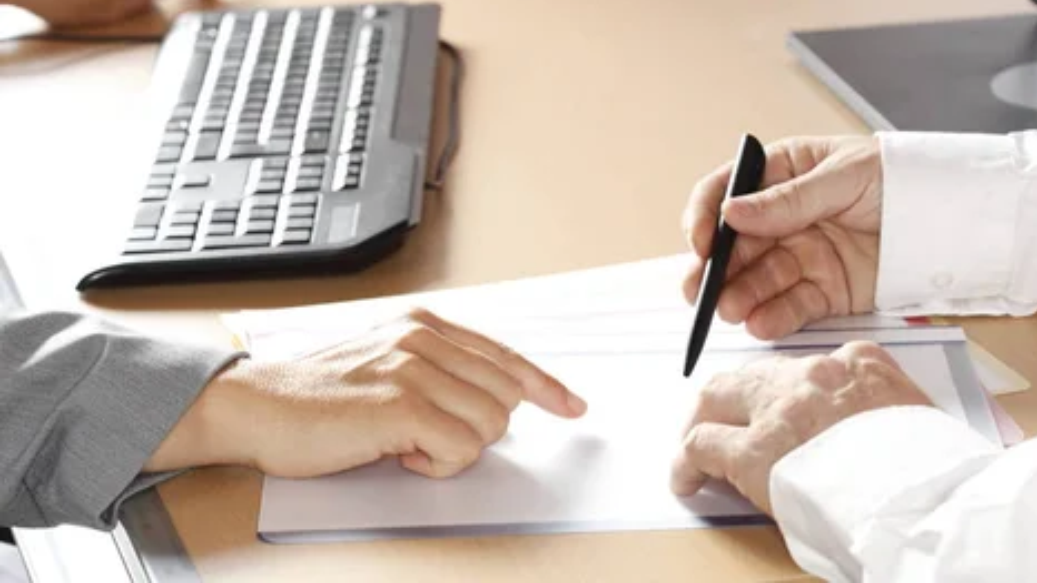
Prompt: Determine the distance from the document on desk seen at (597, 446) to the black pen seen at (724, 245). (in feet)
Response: 0.6

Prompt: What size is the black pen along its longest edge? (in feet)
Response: 0.4

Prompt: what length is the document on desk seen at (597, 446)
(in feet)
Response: 1.1

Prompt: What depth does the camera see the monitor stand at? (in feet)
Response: 6.4

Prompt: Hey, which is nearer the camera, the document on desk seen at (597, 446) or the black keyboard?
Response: document on desk

